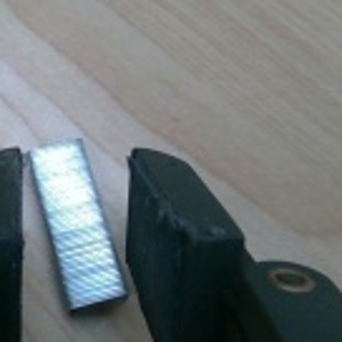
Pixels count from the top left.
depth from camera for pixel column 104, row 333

approximately 0.111 meters

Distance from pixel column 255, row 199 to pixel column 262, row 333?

approximately 0.062 meters

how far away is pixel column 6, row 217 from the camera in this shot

approximately 0.075 meters

